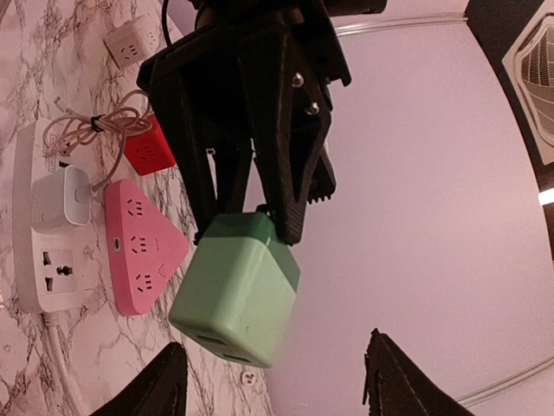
Operator: Where would you grab the red cube adapter at pixel x=149, y=153, its left or right side, to pull it in toward the middle of the image?
Robot: right
Operator: To approach the long power strip at pixel x=47, y=268 from its side facing away from the gripper, should you come in from the right or left, in the camera's view?
Robot: left
Operator: From the point of view of a person staring straight into this camera, is the long power strip at pixel x=47, y=268 toward their right or left?
Robot: right
Operator: If one arm comes in from the left edge of the photo and another from the right, which arm is farther from the red cube adapter at pixel x=149, y=153, right or left?
Robot: right
Operator: If y grows downward from the top of the photo, does the long power strip at pixel x=47, y=268 have a bigger y than the red cube adapter at pixel x=149, y=153?
Robot: yes
